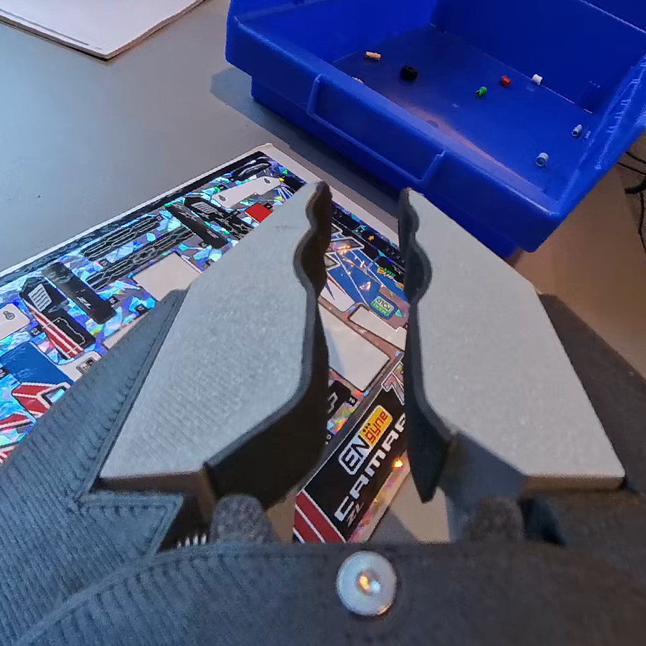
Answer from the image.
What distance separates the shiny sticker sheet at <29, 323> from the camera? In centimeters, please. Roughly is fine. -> The shiny sticker sheet at <29, 323> appears at a camera distance of 19 cm.
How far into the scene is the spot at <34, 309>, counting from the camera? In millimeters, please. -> The spot at <34, 309> appears at a camera distance of 190 mm.
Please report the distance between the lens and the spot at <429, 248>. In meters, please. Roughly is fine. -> The depth of the spot at <429, 248> is 0.10 m.
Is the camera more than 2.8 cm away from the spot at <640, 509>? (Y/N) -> Y.
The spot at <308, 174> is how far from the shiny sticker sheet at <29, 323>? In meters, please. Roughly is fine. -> Straight-line distance, the shiny sticker sheet at <29, 323> to the spot at <308, 174>: 0.15 m.
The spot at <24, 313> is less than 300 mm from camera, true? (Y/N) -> Y.
